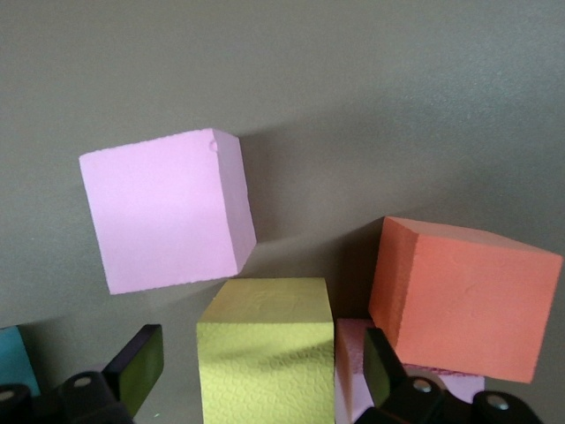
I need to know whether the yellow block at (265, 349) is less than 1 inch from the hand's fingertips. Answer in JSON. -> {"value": true}
